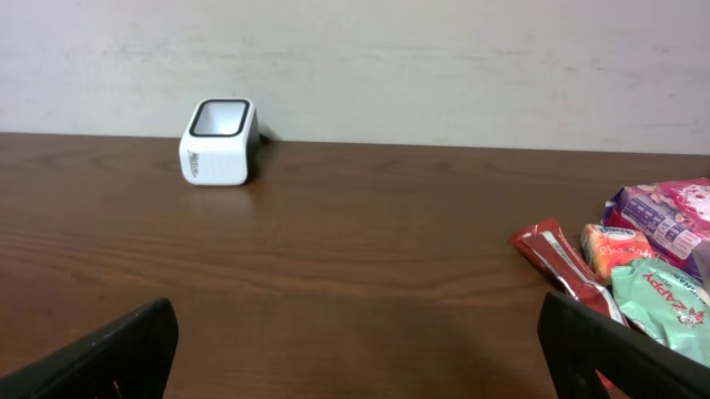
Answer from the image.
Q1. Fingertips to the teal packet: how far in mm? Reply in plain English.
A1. The gap between the jaw tips and the teal packet is about 289 mm.

